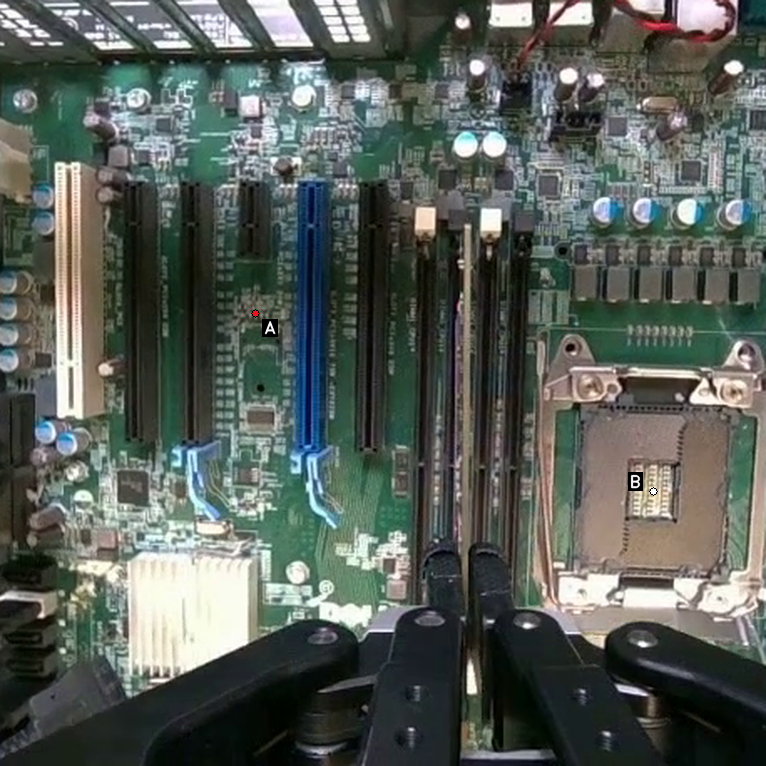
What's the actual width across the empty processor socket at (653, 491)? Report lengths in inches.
2.0in.
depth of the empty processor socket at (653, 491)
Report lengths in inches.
8.7in.
